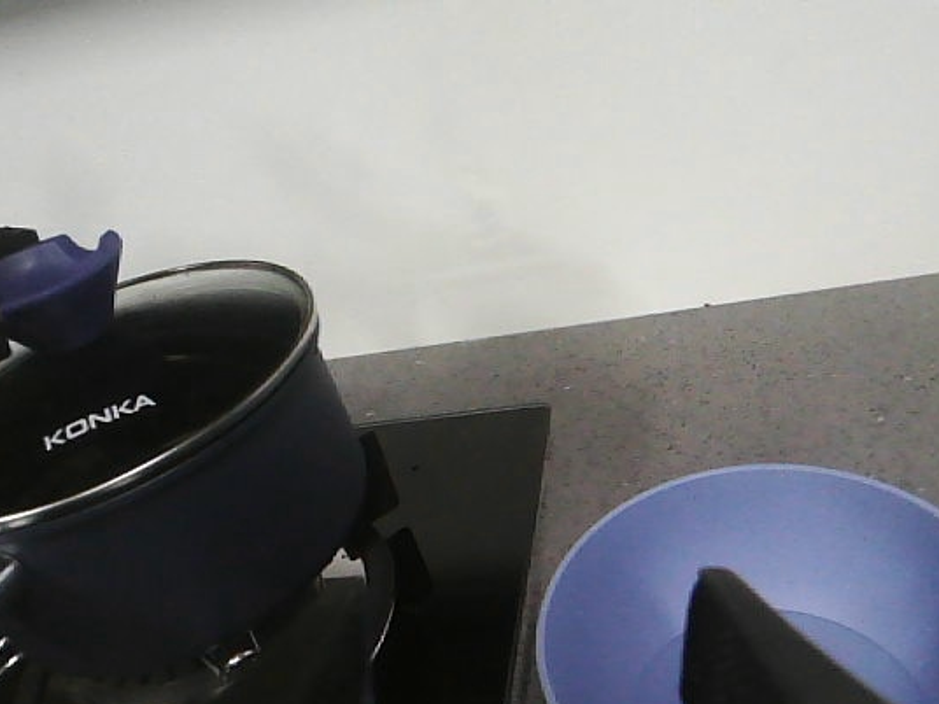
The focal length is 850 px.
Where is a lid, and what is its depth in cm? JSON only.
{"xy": [65, 428], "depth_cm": 30.8}
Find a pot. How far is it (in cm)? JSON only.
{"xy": [167, 468], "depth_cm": 28.0}
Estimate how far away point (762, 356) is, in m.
0.53
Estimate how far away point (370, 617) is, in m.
0.41
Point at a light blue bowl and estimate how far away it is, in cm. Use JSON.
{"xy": [871, 570], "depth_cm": 33.3}
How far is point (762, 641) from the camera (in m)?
0.09
